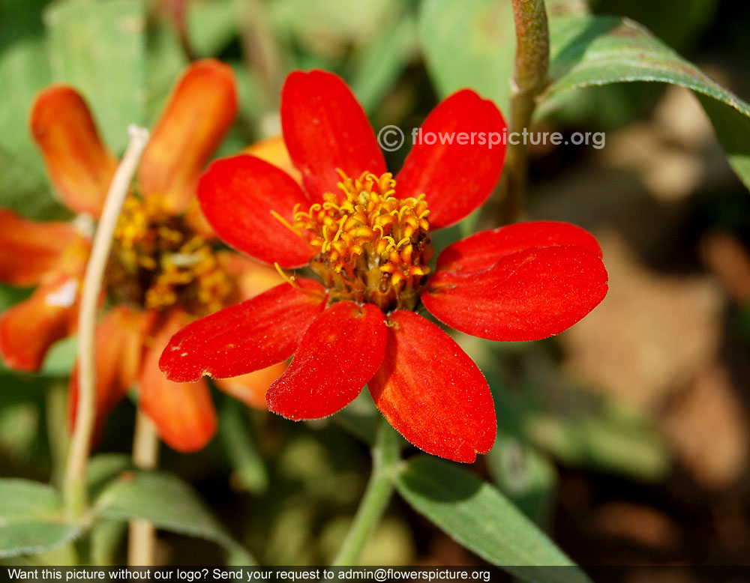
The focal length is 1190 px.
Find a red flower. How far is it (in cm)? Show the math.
Pixel: (382, 272)
Opposite edges: (208, 218), (577, 320)
Size in the image = sqrt((577 - 208)^2 + (320 - 218)^2) = 383 px
True size ≈ 3.4 cm
Distance = focal length * true size / size in the image = 1190 * 3.4 / 383 = 10.6 cm
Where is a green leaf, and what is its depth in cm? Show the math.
Pixel: (483, 520)
Opposite edges: (403, 466), (580, 581)
Size in the image = sqrt((580 - 403)^2 + (581 - 466)^2) = 211 px
True size ≈ 1.9 cm
Distance = focal length * true size / size in the image = 1190 * 1.9 / 211 = 10.7 cm
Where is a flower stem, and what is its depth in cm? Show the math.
Pixel: (90, 324)
Opposite edges: (69, 515), (132, 126)
Size in the image = sqrt((132 - 69)^2 + (515 - 126)^2) = 394 px
True size ≈ 3.6 cm
Distance = focal length * true size / size in the image = 1190 * 3.6 / 394 = 10.9 cm
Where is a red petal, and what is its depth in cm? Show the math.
Pixel: (520, 294)
Opposite edges: (427, 308), (606, 279)
Size in the image = sqrt((606 - 427)^2 + (308 - 279)^2) = 181 px
True size ≈ 1.5 cm
Distance = focal length * true size / size in the image = 1190 * 1.5 / 181 = 9.9 cm
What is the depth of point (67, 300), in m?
0.122
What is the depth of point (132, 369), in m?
0.121
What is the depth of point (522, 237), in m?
0.104
